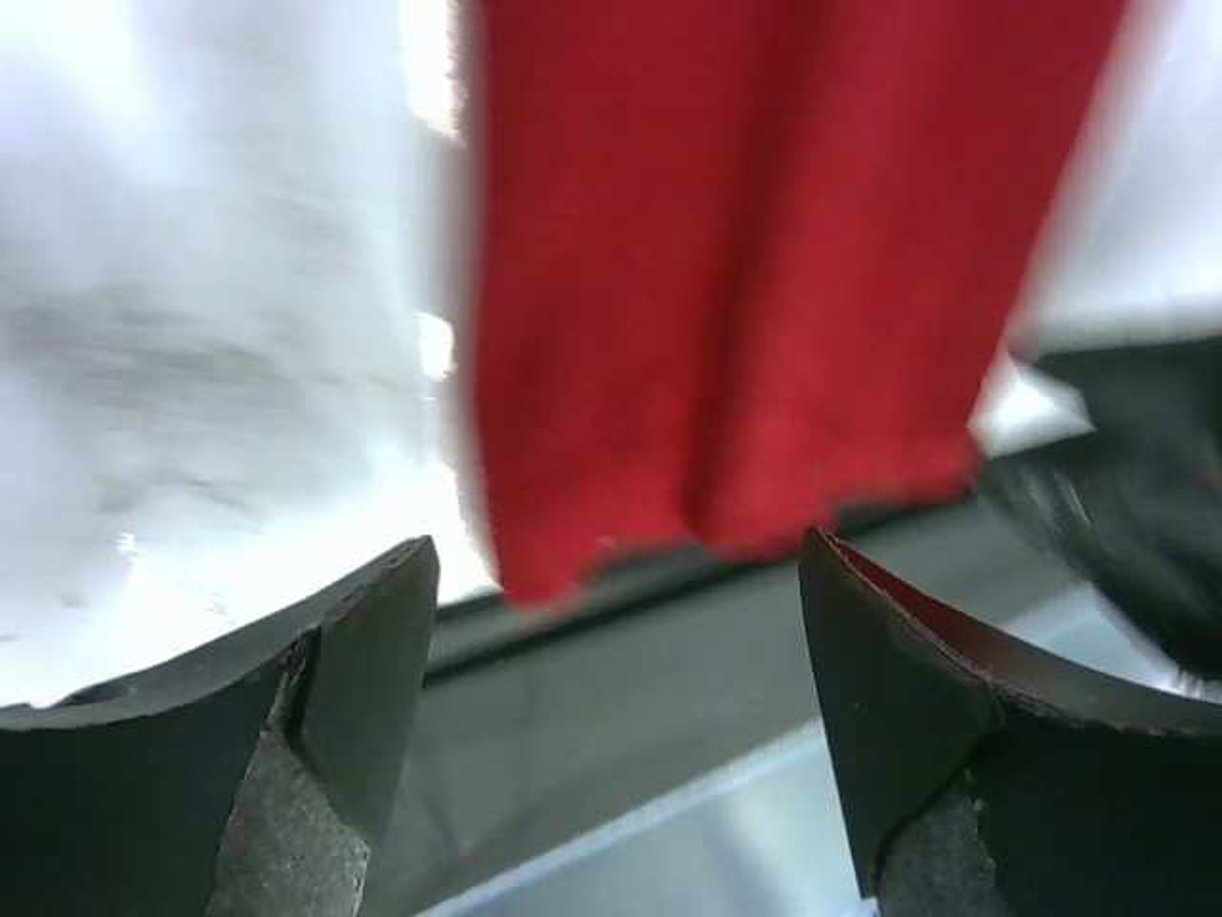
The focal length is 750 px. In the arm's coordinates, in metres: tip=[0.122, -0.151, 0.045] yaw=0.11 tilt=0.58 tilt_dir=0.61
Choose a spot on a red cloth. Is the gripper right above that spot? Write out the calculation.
Red cloth: at (766, 211)
Going straight down, the gripper lands at: (557, 487)
Gap right in the picture ≈ 0.057 m
Gap up in the picture ≈ 0.051 m
Picture right, in the arm's axes = (cos(yaw), sin(yaw)) = (cos(0.11), sin(0.11)) = (0.994, 0.110)
Picture up, in the arm's axes = (-sin(yaw), cos(yaw)) = (-0.110, 0.994)
Move = gap right × picture right + gap up × picture up = 0.057 × (0.994, 0.110) + 0.051 × (-0.110, 0.994) = (0.051, 0.057) m
Goal = tip + move = (0.122, -0.151) + (0.051, 0.057) = (0.173, -0.094) m
Distance to move = √(0.051² + 0.057²) = 0.076 m
Lined up (within 0.02 m)? 0.076 ≥ 0.02, so no
